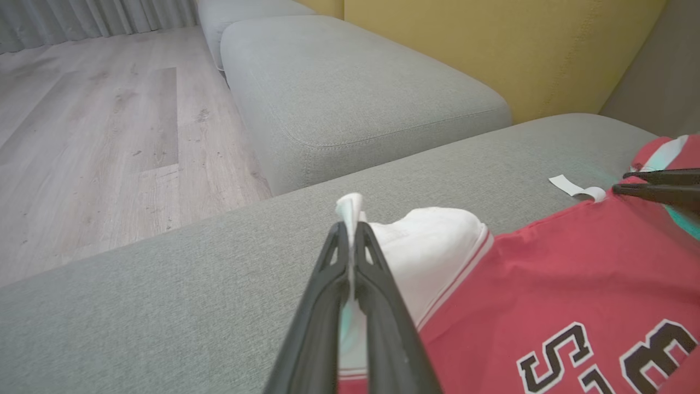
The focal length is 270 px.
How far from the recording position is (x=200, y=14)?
170.4 centimetres

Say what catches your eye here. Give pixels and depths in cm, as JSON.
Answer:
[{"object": "yellow backrest", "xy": [491, 50], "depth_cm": 66.8}]

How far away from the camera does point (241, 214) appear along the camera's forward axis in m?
0.296

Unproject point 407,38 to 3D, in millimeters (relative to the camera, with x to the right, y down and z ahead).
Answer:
(205, -605, 936)

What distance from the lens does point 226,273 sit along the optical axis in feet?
0.753

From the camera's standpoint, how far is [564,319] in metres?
0.192

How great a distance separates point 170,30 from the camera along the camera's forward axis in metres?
2.473

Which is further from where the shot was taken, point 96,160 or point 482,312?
point 96,160

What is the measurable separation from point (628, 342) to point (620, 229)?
4.77 inches

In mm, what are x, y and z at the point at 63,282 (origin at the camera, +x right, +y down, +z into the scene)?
(-266, 69, 235)

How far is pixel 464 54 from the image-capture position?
74.5cm

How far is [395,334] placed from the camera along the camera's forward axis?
6.1cm

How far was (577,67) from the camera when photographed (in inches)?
21.82

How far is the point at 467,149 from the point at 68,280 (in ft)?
1.615

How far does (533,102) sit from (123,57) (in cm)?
259.4

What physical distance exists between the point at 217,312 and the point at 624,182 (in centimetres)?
44.1

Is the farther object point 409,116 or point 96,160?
point 96,160
